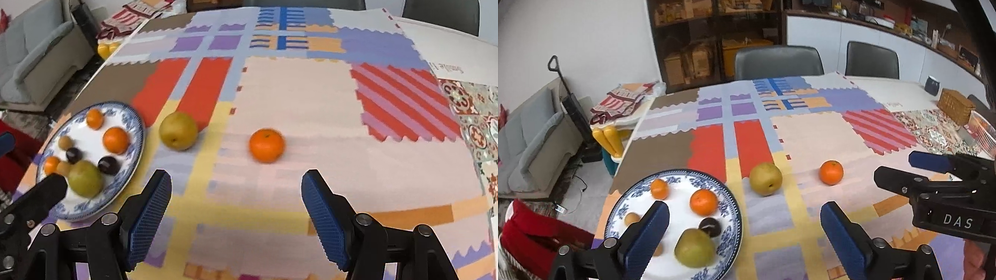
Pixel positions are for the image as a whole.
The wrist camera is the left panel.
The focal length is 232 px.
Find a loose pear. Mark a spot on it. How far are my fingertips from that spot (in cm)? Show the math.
Where the fingertips would meet: pixel (238, 174), depth: about 12.9 cm
Loose pear: pixel (179, 131), depth: about 26.8 cm
Forward = object depth - fingertip depth = 26.8 - 12.9 = 13.9 cm
Right of the fingertips: about -6.9 cm
Down from the fingertips: about -1.2 cm
Distance = sqrt(forward^2 + right^2 + down^2) = sqrt(13.9^2 + (-6.9)^2 + (-1.2)^2) = 15.6 cm
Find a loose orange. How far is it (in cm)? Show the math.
Pixel: (267, 145)
Opposite edges: (248, 145), (286, 145)
Size in pixels = 286 - 248 = 38 px
Physical size: about 4.3 cm
Depth = focal length * physical size / size in pixels = 232 * 4.3 / 38 = 26.3 cm
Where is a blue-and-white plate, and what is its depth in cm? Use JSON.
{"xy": [137, 127], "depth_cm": 31.6}
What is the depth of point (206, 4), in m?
1.299
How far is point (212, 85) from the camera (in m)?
0.382
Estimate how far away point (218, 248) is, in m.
0.203
